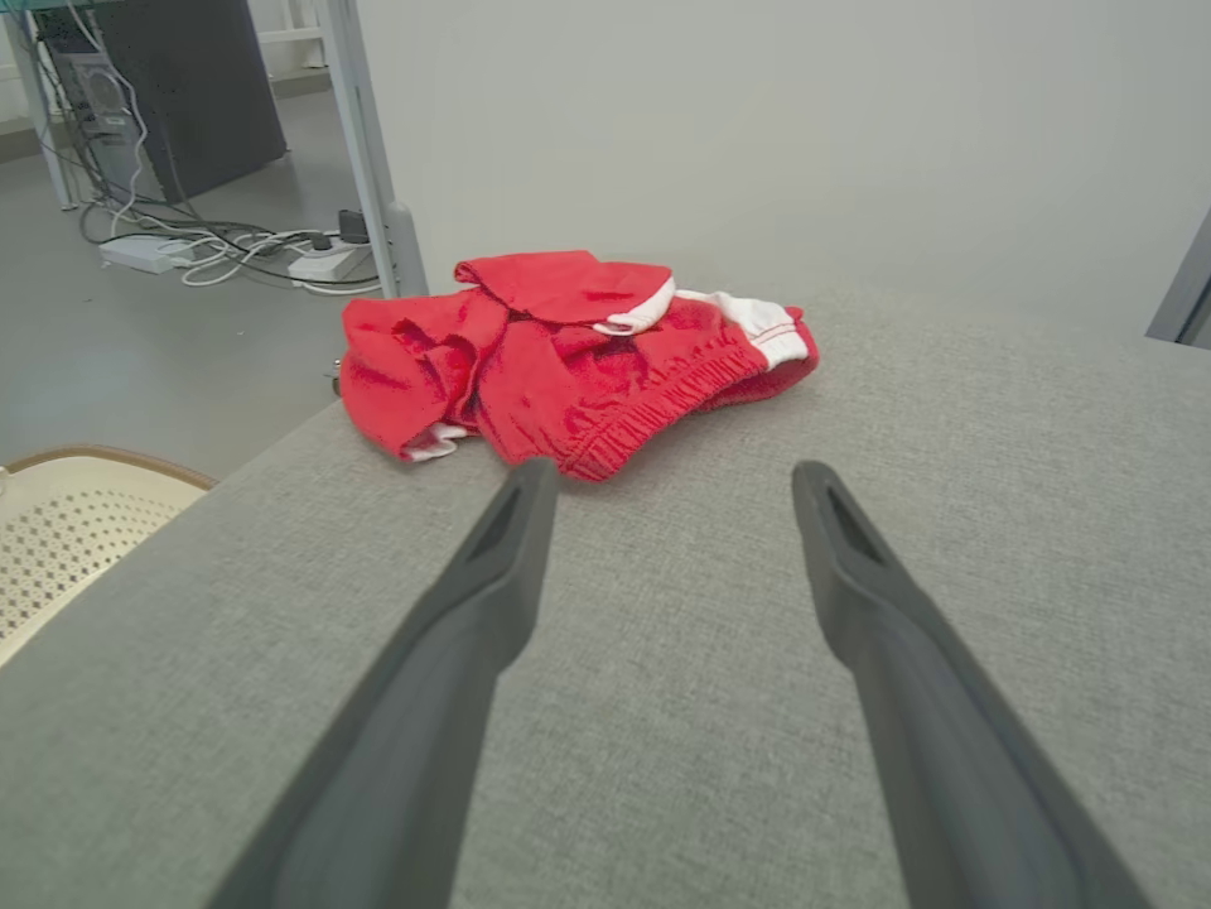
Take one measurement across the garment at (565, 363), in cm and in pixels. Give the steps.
Real size ≈ 21.6 cm
Opposite edges: (348, 339), (784, 388)
Apparent size = sqrt((784 - 348)^2 + (388 - 339)^2) = 439 px
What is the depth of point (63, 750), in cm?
17.3
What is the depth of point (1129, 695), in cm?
17.7
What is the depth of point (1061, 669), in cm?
18.3
